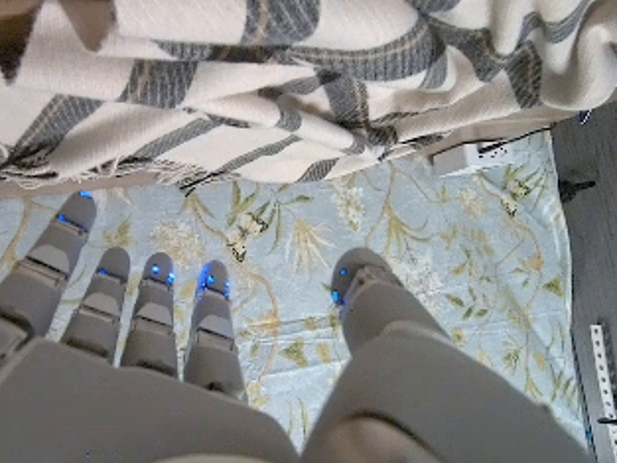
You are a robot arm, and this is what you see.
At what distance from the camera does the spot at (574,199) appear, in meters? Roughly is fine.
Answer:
2.19 m
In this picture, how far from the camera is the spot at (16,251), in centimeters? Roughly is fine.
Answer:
53 cm
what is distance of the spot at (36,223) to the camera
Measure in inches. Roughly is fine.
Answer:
22 in
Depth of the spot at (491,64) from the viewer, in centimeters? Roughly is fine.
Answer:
44 cm
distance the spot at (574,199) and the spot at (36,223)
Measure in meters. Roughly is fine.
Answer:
2.18 m
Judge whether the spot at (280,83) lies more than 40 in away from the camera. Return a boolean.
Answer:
false
